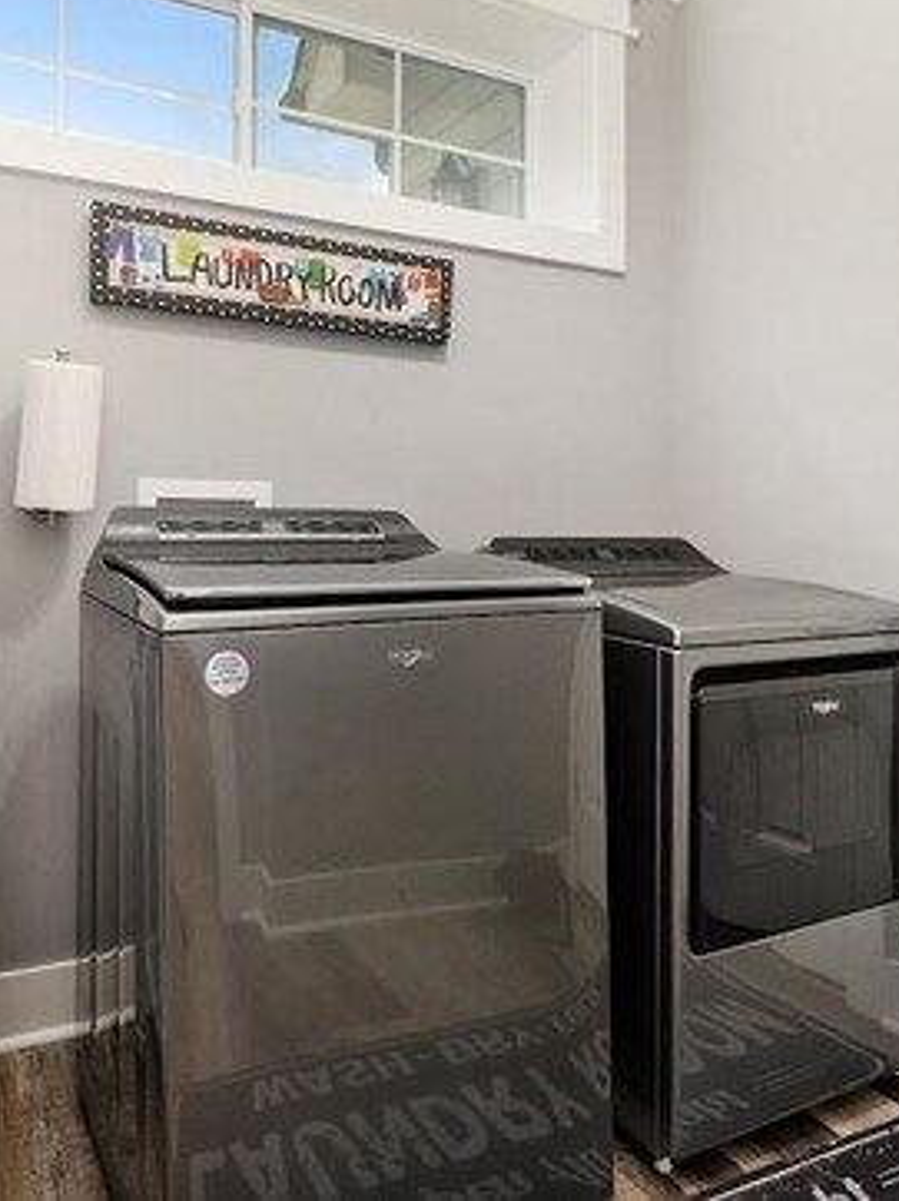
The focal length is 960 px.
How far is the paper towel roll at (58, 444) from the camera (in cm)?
190.0
